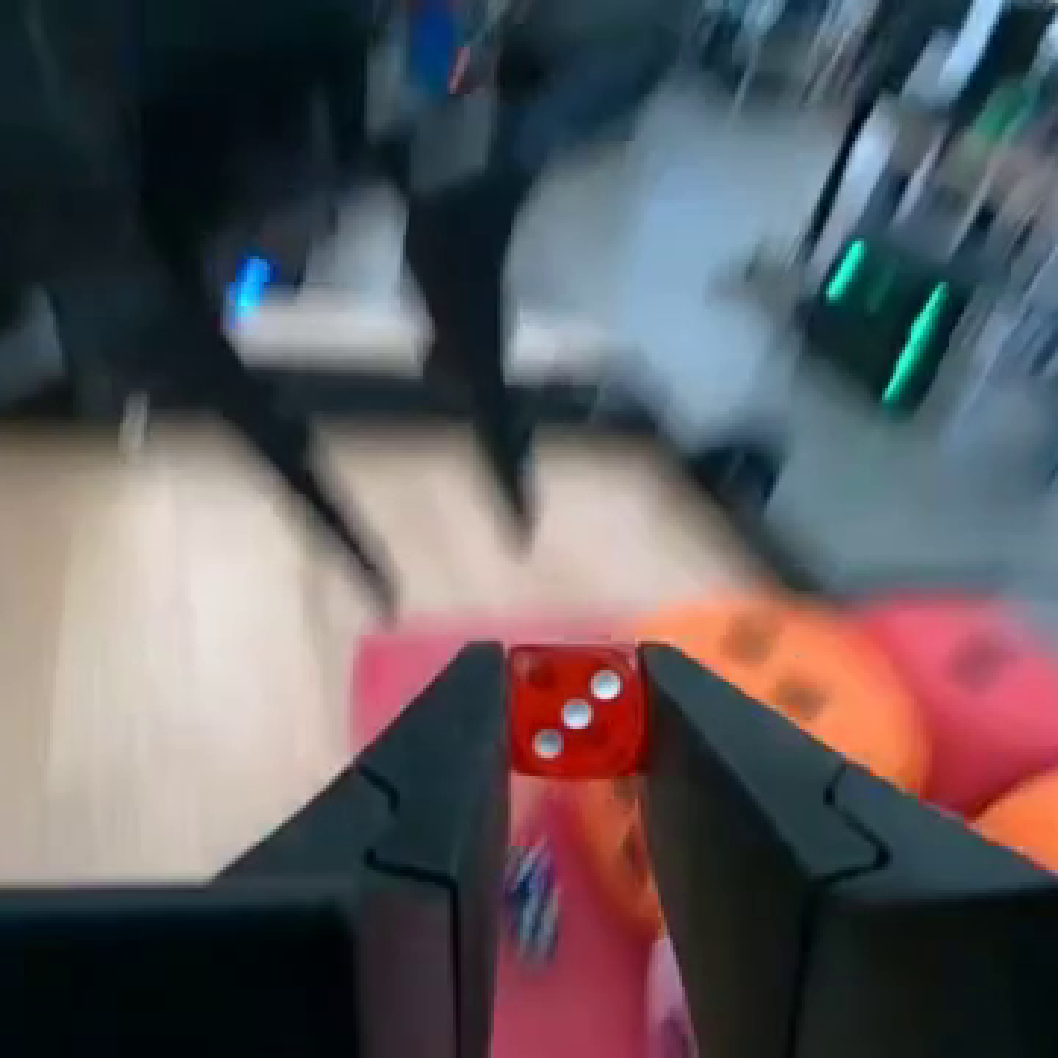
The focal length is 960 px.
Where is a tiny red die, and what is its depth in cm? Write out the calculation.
Location: (574, 680)
Endpoints: (577, 645), (577, 777)
Apparent span = 777 - 645 = 132 px
Real span: about 1.4 cm
Depth = focal length * real span / apparent span = 960 * 1.4 / 132 = 10.2 cm
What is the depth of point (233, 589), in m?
0.415
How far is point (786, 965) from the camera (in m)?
0.065
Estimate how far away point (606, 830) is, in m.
0.306
